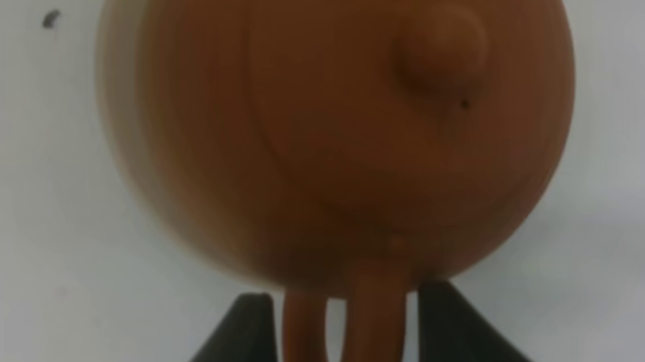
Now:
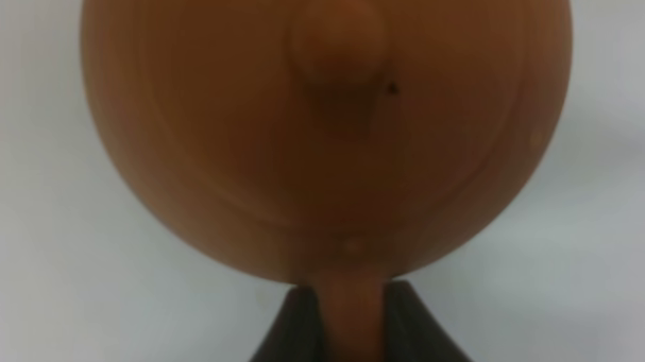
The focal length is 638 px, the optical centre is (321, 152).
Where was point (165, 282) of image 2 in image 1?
[145, 287]
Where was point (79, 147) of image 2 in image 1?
[41, 143]
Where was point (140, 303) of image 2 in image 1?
[119, 311]
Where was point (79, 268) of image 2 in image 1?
[49, 275]
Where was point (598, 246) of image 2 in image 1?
[610, 220]
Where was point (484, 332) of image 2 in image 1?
[500, 324]
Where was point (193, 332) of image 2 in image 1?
[181, 342]
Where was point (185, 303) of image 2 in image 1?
[169, 309]
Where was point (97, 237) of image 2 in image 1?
[67, 240]
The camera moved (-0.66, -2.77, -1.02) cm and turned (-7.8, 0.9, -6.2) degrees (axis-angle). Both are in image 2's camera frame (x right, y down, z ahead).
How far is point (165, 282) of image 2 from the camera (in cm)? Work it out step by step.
In image 1: (145, 287)
Lens distortion: small
Without the rotation = (145, 287) rotated by (7.8, -0.9, 6.2) degrees = (129, 179)
Parallax in y = 179 - 282 = -103 px
Pixels from centre = 179 - 152 = 27 px
Depth = (focal length * move down - pixels from centre * move ahead) / parallax = (638 * (-2.77) - 27 * (-1.02)) / (-103) = (-1767.26 - (-27.54)) / (-103) = -1739.72 / (-103) = 16.9 cm
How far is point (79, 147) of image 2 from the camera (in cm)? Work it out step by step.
In image 1: (41, 143)
Lens distortion: small
Without the rotation = (41, 143) rotated by (7.8, -0.9, 6.2) degrees = (32, 24)
Parallax in y = 24 - 147 = -123 px
Pixels from centre = 24 - 152 = -128 px
Depth = (focal length * move down - pixels from centre * move ahead) / parallax = (638 * (-2.77) - (-128) * (-1.02)) / (-123) = (-1767.26 - 130.56) / (-123) = -1897.82 / (-123) = 15.4 cm
